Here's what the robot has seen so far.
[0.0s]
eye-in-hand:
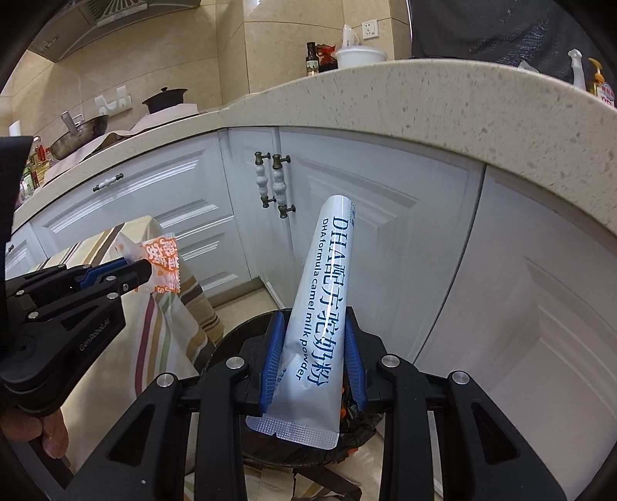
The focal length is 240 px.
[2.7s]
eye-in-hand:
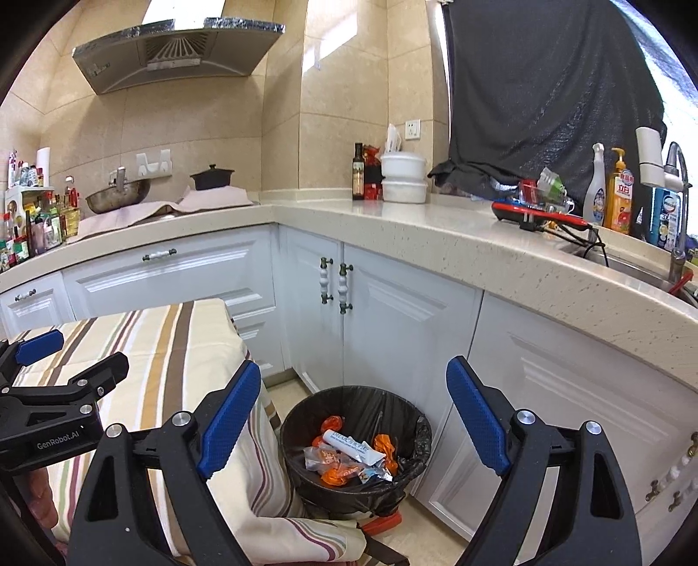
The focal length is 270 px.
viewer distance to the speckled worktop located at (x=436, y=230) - 34 cm
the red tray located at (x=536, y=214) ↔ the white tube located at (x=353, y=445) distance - 62 cm
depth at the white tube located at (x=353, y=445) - 46 cm
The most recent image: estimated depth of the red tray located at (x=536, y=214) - 47 cm
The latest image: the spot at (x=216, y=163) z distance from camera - 113 cm
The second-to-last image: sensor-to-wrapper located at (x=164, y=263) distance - 17 cm
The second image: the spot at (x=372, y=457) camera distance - 43 cm
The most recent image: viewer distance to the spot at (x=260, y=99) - 112 cm
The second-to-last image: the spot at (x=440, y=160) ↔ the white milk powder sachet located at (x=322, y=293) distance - 14 cm
